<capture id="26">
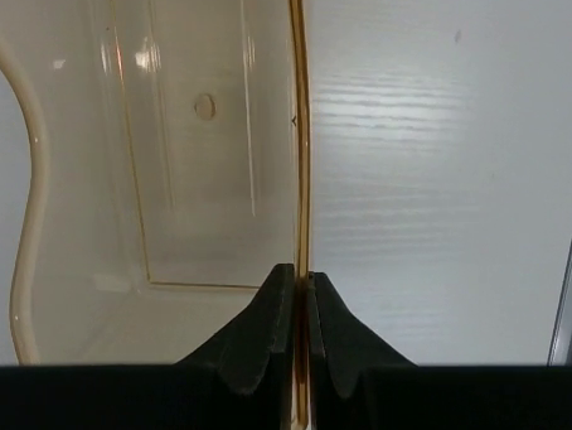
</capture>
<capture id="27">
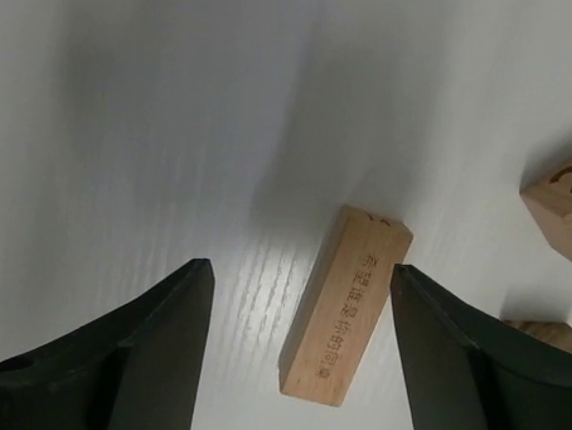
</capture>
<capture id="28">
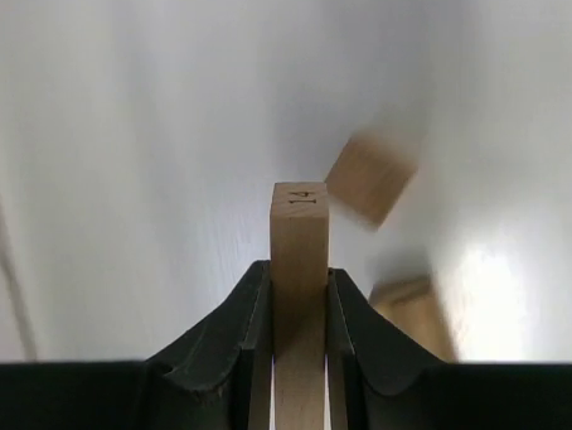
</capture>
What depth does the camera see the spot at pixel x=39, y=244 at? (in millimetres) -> 298 millimeters
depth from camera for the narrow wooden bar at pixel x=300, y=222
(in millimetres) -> 120 millimeters
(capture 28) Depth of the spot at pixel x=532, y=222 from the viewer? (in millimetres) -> 216 millimeters
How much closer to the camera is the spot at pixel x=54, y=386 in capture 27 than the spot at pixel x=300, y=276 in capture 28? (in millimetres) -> 59 millimeters
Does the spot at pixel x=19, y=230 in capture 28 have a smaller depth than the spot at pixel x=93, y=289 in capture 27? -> no
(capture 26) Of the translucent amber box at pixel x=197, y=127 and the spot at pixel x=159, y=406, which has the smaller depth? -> the spot at pixel x=159, y=406
